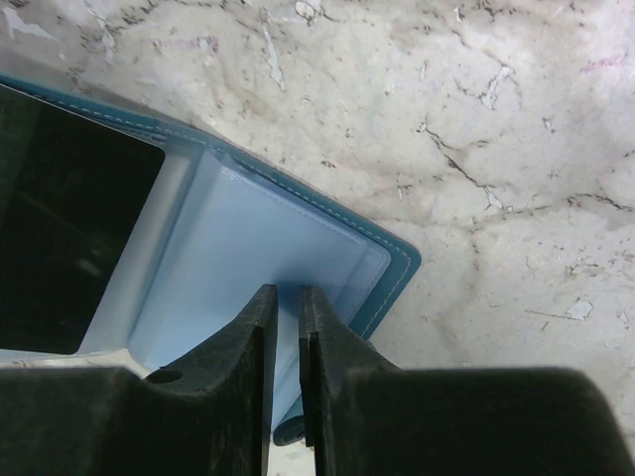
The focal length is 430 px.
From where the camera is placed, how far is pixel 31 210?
0.123m

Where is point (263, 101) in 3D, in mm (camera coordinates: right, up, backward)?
(-17, 44, -137)

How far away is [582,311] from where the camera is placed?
0.145 m

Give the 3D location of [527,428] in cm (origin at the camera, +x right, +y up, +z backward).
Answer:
(1.5, -1.4, -3.1)

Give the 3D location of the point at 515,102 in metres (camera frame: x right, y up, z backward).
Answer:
(0.057, 0.039, -0.125)

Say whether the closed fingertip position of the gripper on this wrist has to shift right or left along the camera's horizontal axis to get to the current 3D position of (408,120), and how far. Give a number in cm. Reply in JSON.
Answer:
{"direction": "right", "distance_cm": 3.7}

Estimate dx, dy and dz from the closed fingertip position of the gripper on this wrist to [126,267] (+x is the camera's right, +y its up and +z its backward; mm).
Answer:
(-58, 9, -2)

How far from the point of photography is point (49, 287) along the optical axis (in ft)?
0.444

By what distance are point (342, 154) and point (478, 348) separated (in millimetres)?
86

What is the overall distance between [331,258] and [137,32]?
97mm

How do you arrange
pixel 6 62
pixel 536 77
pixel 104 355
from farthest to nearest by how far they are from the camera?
pixel 104 355 → pixel 6 62 → pixel 536 77

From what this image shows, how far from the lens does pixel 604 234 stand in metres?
0.134

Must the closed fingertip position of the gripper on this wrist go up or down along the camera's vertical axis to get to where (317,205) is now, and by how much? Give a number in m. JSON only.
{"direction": "up", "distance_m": 0.030}

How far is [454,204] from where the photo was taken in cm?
13.9

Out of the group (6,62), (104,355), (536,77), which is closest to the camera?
(536,77)

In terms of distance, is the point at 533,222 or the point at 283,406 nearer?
the point at 533,222

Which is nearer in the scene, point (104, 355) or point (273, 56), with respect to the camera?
point (273, 56)

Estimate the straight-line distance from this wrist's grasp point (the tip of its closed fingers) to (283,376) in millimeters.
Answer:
38

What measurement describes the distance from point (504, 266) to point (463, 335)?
3.0 cm

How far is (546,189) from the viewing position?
132 mm

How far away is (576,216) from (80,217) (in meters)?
0.154

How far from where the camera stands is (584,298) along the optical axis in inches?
5.63

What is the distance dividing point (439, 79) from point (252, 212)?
7.2 centimetres

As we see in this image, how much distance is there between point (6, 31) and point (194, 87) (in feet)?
0.229

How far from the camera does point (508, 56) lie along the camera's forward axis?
121mm

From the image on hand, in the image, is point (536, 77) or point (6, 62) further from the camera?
point (6, 62)

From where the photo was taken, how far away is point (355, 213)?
14.5 cm
